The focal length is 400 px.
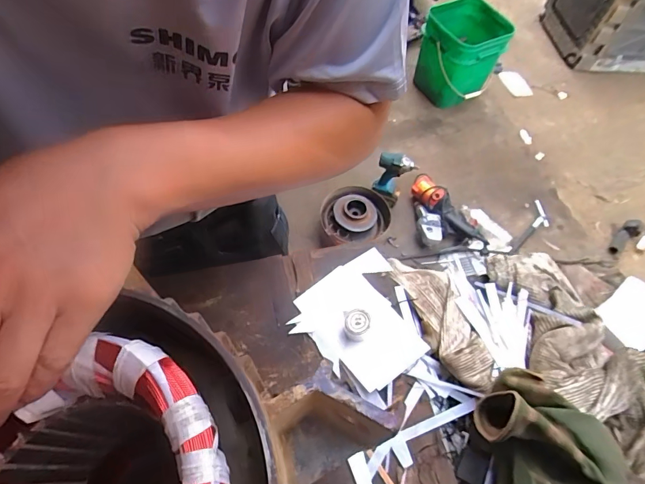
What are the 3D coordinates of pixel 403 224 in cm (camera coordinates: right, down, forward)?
(32.8, -7.1, 161.1)

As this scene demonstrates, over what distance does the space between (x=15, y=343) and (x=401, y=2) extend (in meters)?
0.299

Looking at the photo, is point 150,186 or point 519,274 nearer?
point 150,186

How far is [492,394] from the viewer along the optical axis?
407 mm

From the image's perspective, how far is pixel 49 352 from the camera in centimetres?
19.2

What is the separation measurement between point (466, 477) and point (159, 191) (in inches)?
16.36

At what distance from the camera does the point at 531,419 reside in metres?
0.352

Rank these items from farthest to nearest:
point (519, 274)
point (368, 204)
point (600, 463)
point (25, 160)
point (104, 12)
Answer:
point (368, 204)
point (519, 274)
point (600, 463)
point (104, 12)
point (25, 160)

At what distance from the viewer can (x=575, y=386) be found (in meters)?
0.403

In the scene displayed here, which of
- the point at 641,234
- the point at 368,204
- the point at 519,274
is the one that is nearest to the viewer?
the point at 519,274

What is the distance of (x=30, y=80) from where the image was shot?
0.824 ft

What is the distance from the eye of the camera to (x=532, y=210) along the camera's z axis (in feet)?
5.358

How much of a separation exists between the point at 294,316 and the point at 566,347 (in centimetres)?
31.0

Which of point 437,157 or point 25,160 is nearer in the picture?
point 25,160

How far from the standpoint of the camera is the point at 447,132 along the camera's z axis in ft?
6.247

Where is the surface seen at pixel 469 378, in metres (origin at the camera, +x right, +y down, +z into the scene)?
(0.161, 0.150, 0.440)

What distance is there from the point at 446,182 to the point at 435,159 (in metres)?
0.140

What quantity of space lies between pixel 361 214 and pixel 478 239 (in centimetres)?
45.7

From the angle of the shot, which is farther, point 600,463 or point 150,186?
point 600,463

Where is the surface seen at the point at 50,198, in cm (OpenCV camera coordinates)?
(-13.0, -2.1, 19.2)

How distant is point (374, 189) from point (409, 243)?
256 millimetres

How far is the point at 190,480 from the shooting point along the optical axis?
188mm

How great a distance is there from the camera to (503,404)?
1.249 ft
